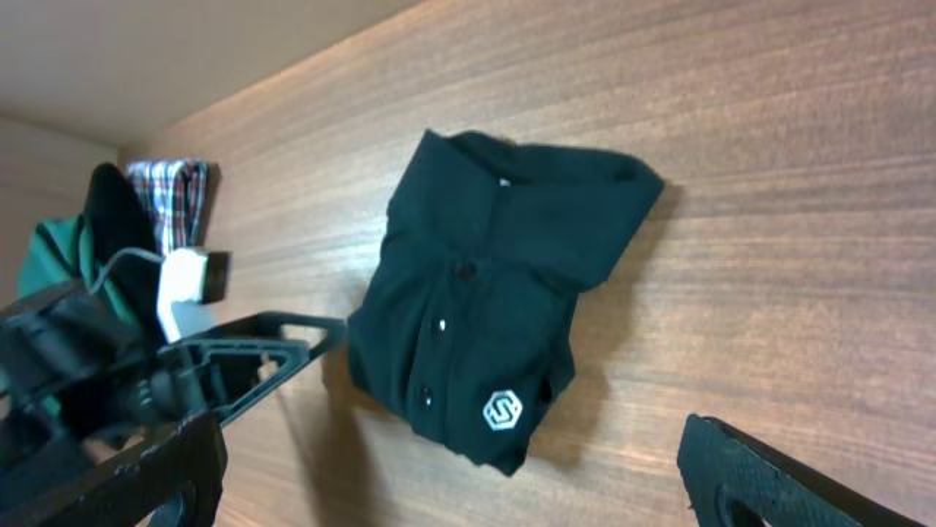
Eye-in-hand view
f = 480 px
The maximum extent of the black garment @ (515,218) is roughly 22 cm.
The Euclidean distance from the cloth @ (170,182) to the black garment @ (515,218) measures 53 cm.
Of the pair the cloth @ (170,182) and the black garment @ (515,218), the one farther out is the cloth.
